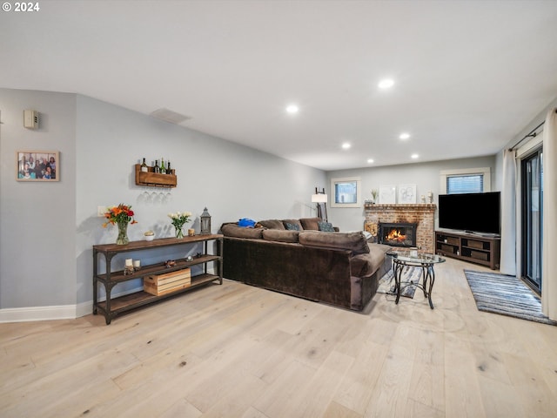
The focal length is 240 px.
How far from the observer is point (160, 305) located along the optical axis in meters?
3.14

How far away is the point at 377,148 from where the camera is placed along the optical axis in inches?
210

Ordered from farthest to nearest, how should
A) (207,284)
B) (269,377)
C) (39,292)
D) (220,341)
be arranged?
(207,284) > (39,292) > (220,341) > (269,377)

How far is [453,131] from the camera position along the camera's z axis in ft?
13.7

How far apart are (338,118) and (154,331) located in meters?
3.54

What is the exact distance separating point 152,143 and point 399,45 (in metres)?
3.27

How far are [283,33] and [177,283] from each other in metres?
3.15

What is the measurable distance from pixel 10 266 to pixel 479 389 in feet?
14.9

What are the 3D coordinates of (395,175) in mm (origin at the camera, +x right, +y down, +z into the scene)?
(3549, -1016, 7324)

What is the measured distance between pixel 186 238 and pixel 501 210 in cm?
593

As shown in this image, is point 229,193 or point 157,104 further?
point 229,193

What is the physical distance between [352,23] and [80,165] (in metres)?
3.17

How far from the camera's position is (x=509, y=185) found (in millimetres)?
4332

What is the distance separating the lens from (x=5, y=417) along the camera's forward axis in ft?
4.78

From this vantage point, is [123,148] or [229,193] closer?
[123,148]

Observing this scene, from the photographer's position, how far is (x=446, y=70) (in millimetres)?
2297

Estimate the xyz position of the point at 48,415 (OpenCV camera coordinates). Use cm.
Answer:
(-140, 126, 147)

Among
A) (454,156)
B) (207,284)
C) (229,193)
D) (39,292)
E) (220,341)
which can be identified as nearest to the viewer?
(220,341)

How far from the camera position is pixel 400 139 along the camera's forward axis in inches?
183

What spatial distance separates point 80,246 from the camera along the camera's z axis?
111 inches

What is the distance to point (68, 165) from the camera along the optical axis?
2795mm

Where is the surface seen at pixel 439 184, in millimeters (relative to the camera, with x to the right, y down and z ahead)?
(4437, -685, 6676)

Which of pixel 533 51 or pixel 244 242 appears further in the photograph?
pixel 244 242
